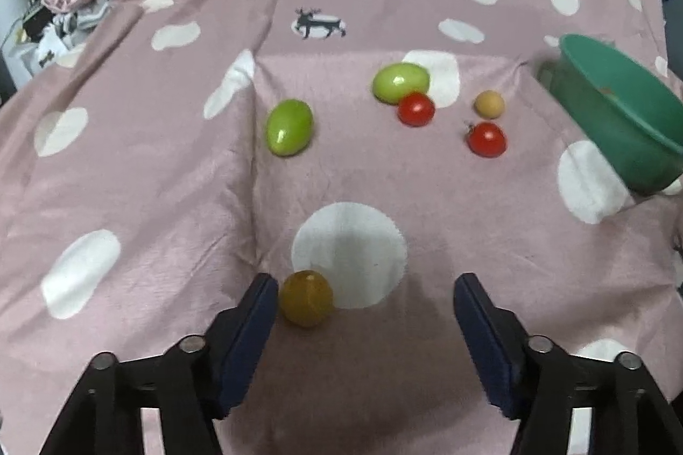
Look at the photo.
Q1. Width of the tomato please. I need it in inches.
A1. 1.2 inches.

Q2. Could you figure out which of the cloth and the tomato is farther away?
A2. The tomato.

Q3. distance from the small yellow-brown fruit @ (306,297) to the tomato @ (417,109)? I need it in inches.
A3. 6.8 inches.

